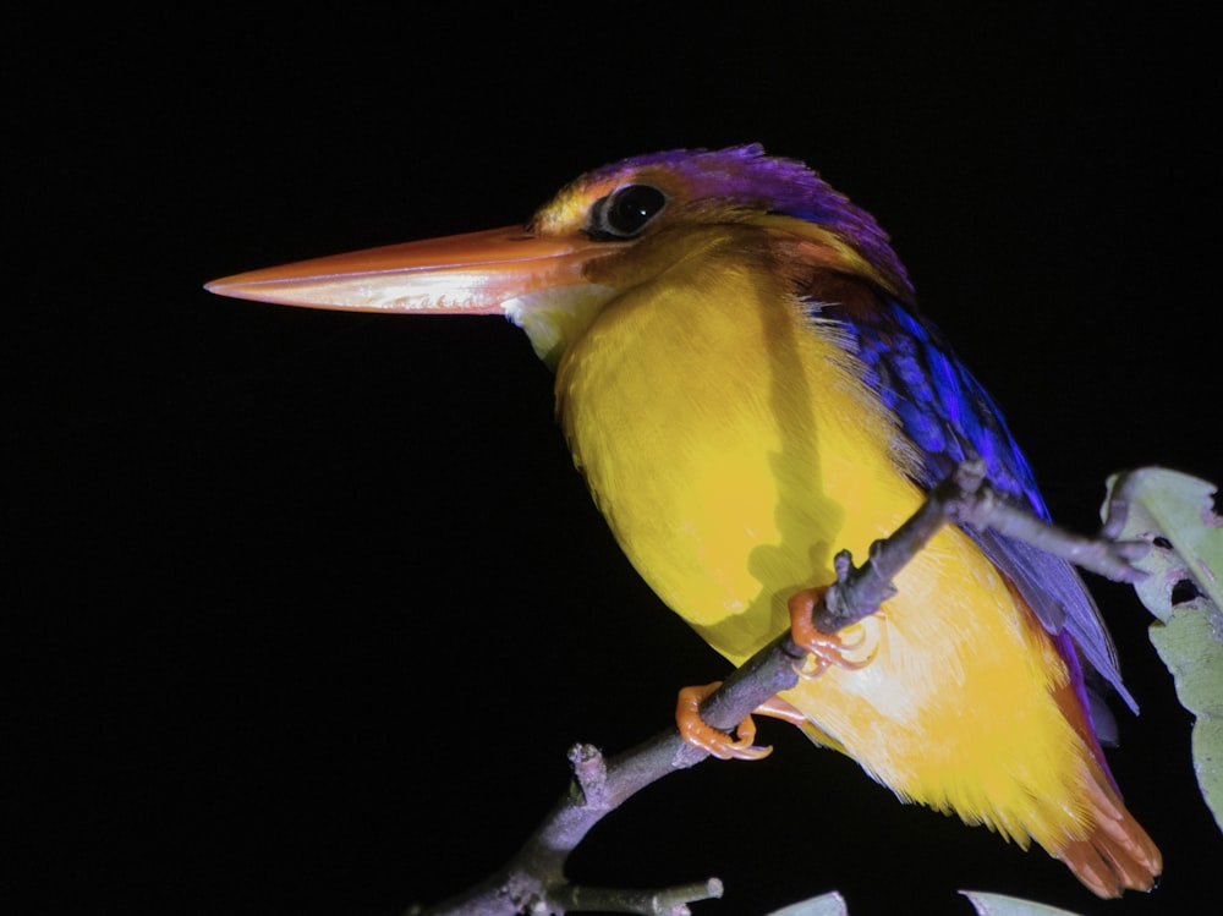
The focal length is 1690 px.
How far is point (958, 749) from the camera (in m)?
0.173
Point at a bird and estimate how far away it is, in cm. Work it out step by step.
Pixel: (793, 466)
Endpoints: (543, 209), (1160, 870)
Size in pixels = sqrt((1160 - 543)**2 + (870 - 209)**2) = 904 px
Real size ~ 9.1 cm
Distance = focal length * real size / size in pixels = 1690 * 9.1 / 904 = 17.0 cm
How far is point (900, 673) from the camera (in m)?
0.166
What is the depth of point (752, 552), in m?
0.162
